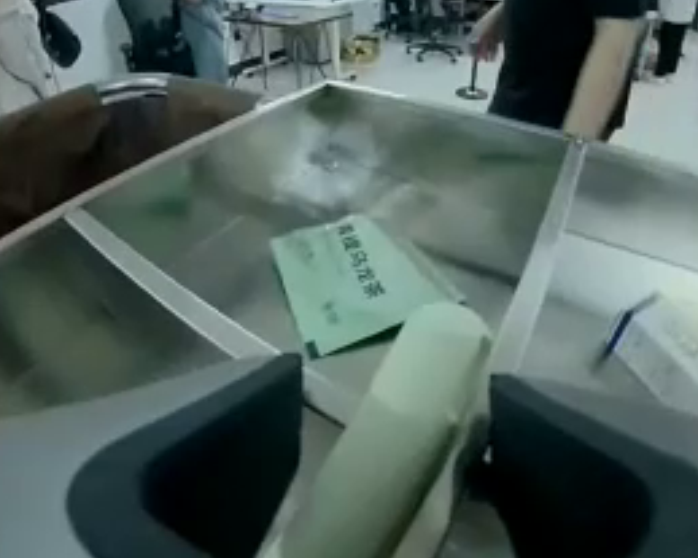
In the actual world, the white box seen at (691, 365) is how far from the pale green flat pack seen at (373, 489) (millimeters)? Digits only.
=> 165
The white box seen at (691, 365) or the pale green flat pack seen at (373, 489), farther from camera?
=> white box
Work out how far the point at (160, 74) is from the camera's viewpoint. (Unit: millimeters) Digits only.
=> 420
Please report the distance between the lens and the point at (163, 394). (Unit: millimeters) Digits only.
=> 74
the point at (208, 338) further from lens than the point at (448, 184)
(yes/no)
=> no
